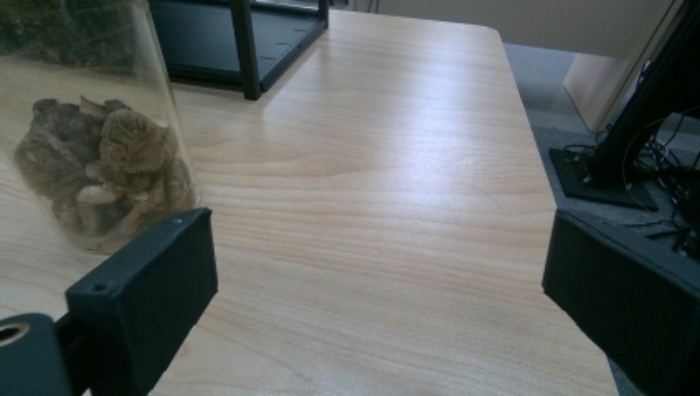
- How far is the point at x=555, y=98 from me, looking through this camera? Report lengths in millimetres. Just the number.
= 1862
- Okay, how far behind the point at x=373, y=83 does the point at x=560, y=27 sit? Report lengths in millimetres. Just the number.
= 1074
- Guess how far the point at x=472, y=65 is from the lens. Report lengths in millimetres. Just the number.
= 348
